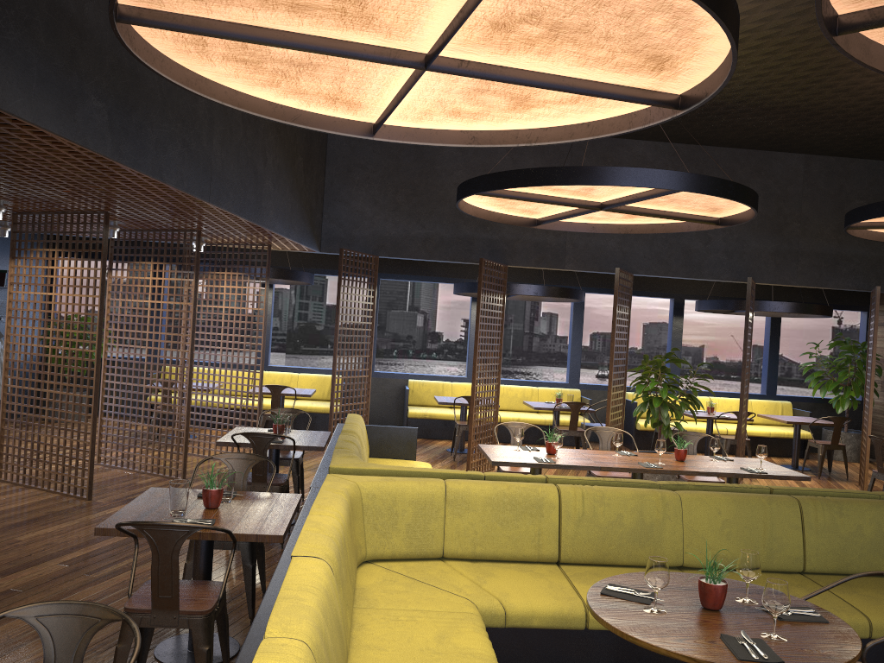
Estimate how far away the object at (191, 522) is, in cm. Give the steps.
Edge pixels: (173, 520), (214, 522)
Actual span ~ 20.8 cm
Apparent span = sqrt((214 - 173)**2 + (522 - 520)**2) = 41 px
Focal length ~ 770 px
Distance from the camera = focal length * actual span / apparent span = 770 * 20.8 / 41 = 390.6 cm
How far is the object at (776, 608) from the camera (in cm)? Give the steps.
Edge pixels: (777, 579), (772, 639)
Actual span ~ 22.2 cm
Apparent span = sqrt((777 - 772)**2 + (639 - 579)**2) = 60 px
Distance from the camera = focal length * actual span / apparent span = 770 * 22.2 / 60 = 284.9 cm
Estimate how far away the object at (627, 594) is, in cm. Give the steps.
Edge pixels: (602, 588), (654, 600)
Actual span ~ 21.9 cm
Apparent span = sqrt((654 - 602)**2 + (600 - 588)**2) = 53 px
Distance from the camera = focal length * actual span / apparent span = 770 * 21.9 / 53 = 318.2 cm
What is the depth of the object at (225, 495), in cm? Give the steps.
Edge pixels: (196, 494), (245, 494)
Actual span ~ 28.7 cm
Apparent span = 245 - 196 = 49 px
Distance from the camera = focal length * actual span / apparent span = 770 * 28.7 / 49 = 451.0 cm
